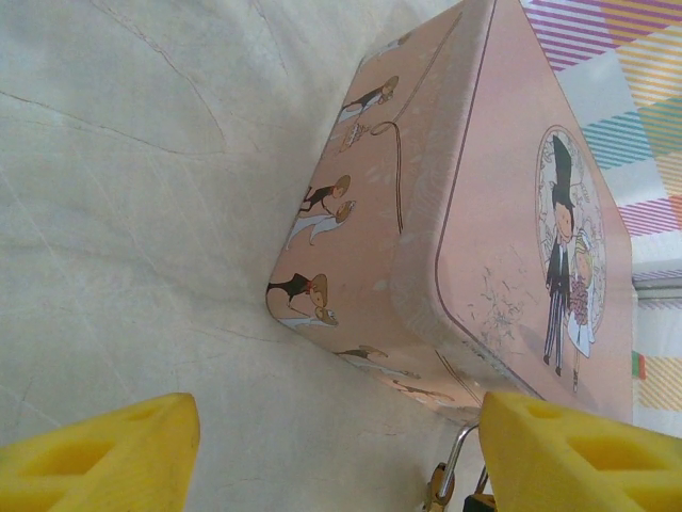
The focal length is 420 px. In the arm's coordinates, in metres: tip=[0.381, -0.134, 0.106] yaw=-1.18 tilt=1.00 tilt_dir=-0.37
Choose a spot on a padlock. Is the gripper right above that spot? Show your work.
Padlock: at (452, 475)
Going straight down, the gripper lands at: (165, 388)
Offset right in the picture ≈ 0.164 m
Offset up in the picture ≈ -0.060 m
Picture right, in the arm's axes = (cos(yaw), sin(yaw)) = (cos(-1.18), sin(-1.18)) = (0.381, -0.925)
Picture up, in the arm's axes = (-sin(yaw), cos(yaw)) = (0.925, 0.381)
Move = offset right * picture right + offset up * picture up = 0.164 * (0.381, -0.925) + (-0.060) * (0.925, 0.381) = (0.007, -0.175) m
Target = tip + move = (0.381, -0.134) + (0.007, -0.175) = (0.388, -0.309) m
Length of the move = sqrt(0.007^2 + (-0.175)^2) = 0.175 m
Lined up (within 0.02 m)? 0.175 >= 0.02, so no
